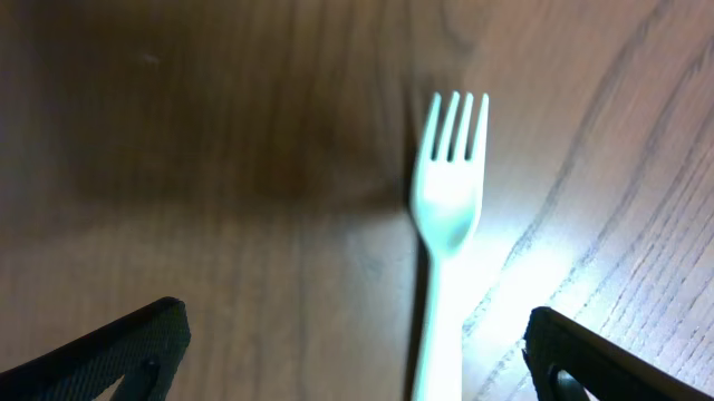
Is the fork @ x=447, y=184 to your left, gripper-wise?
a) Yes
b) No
b
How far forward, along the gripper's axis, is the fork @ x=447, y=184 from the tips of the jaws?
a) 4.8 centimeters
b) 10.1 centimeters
a
